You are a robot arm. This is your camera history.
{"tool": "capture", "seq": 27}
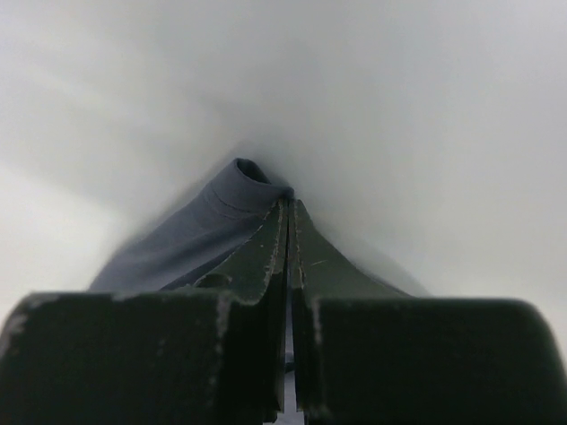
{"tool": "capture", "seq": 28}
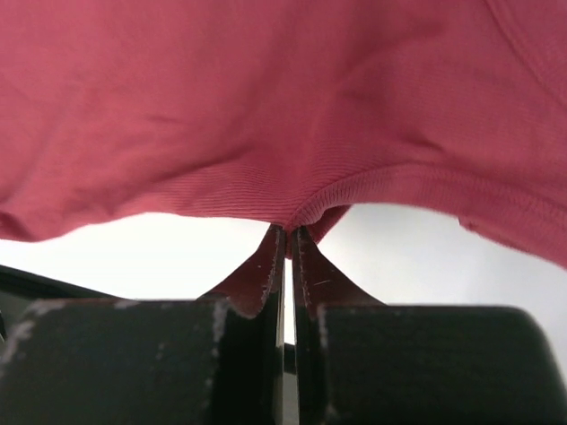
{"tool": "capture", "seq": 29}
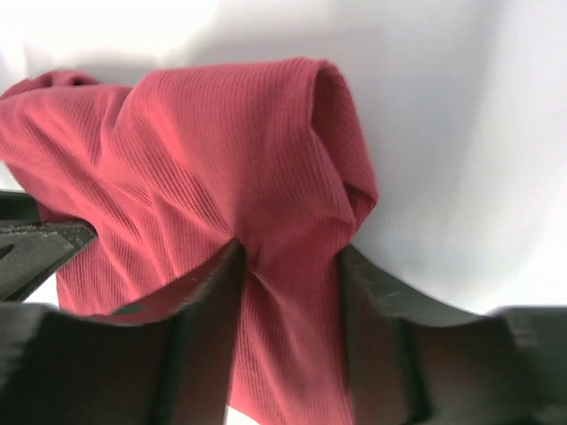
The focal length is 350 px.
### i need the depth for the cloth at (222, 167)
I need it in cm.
14.3 cm

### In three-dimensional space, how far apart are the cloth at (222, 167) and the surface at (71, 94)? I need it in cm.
9.5 cm

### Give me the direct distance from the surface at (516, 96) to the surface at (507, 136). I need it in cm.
1.4 cm

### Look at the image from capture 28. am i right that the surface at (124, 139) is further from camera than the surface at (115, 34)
yes

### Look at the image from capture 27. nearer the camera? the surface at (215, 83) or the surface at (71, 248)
the surface at (215, 83)

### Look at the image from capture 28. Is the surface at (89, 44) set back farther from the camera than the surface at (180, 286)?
no

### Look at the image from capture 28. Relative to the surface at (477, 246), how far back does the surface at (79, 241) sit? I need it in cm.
8.7 cm

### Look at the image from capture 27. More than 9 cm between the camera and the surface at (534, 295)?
yes

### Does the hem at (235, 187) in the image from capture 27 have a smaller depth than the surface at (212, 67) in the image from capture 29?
no

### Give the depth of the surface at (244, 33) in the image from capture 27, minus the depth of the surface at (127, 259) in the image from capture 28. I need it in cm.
-13.2 cm

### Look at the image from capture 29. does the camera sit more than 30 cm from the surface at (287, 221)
no

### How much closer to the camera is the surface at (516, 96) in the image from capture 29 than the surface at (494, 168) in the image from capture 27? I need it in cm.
2.3 cm

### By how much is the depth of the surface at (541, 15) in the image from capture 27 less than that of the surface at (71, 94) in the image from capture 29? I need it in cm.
6.1 cm

